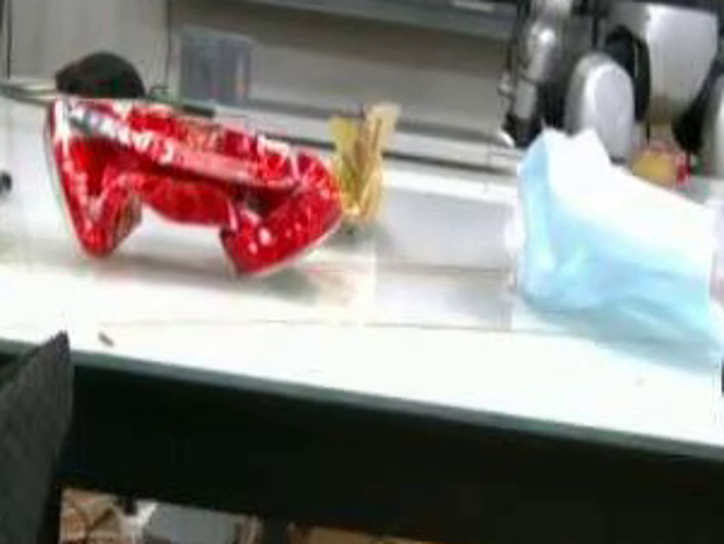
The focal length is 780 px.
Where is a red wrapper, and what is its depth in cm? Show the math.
Position in the image: (186, 181)
Opposite edges: (56, 171), (342, 208)
Size in the image = √((342 - 56)² + (208 - 171)²) = 288 px
Actual size ≈ 12.0 cm
Distance = focal length · actual size / size in the image = 780 · 12.0 / 288 = 32.5 cm
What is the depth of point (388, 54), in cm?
252.2
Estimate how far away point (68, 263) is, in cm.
33.3
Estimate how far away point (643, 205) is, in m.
0.324
